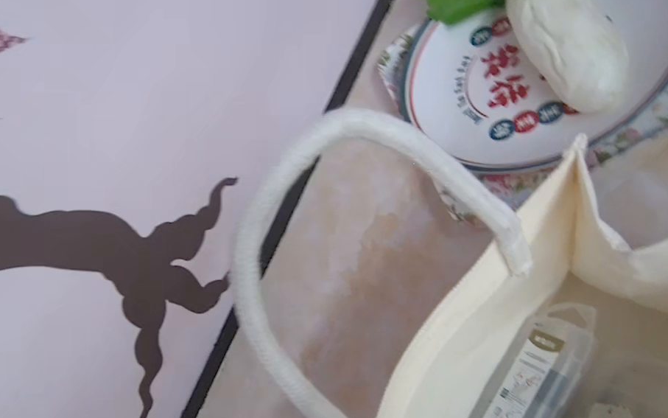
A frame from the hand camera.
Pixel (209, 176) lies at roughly 19.1 inches from the camera.
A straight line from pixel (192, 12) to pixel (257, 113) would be 4.5 inches long.
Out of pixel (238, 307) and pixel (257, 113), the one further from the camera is pixel (257, 113).
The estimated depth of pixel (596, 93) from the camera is 14.8 inches.
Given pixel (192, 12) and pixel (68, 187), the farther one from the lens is pixel (192, 12).
